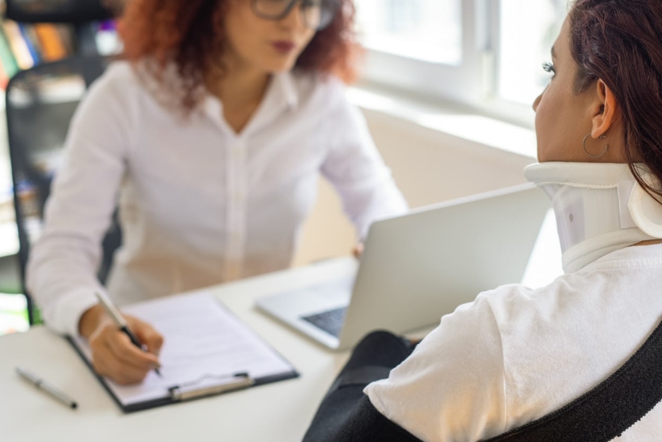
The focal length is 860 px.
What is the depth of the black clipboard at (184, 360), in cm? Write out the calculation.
Edges: (95, 376), (265, 341)
Physical size ≈ 24.4 cm
Apparent size = √((265 − 95)² + (376 − 341)²) = 174 px
Distance = focal length × physical size ÷ apparent size = 860 × 24.4 ÷ 174 = 120.6 cm
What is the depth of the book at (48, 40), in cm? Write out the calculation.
Edges: (45, 23), (55, 60)
Physical size ≈ 13.5 cm
Apparent size = √((55 − 45)² + (60 − 23)²) = 38 px
Distance = focal length × physical size ÷ apparent size = 860 × 13.5 ÷ 38 = 305.5 cm
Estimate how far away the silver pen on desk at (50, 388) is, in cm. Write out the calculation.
Edges: (15, 368), (78, 407)
Physical size ≈ 10.3 cm
Apparent size = √((78 − 15)² + (407 − 368)²) = 74 px
Distance = focal length × physical size ÷ apparent size = 860 × 10.3 ÷ 74 = 119.7 cm
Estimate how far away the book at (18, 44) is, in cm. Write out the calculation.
Edges: (8, 20), (28, 68)
Physical size ≈ 18.1 cm
Apparent size = √((28 − 8)² + (68 − 20)²) = 52 px
Distance = focal length × physical size ÷ apparent size = 860 × 18.1 ÷ 52 = 299.3 cm
